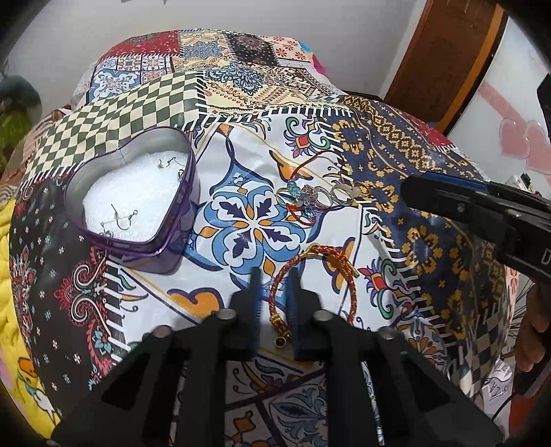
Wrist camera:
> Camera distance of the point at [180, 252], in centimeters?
11.5 centimeters
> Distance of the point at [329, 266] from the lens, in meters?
0.130 meters
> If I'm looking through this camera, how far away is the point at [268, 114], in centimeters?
17.5 centimeters
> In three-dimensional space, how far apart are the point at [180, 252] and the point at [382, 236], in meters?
0.148 meters
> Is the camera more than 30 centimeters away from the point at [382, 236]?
No
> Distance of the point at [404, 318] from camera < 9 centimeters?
No
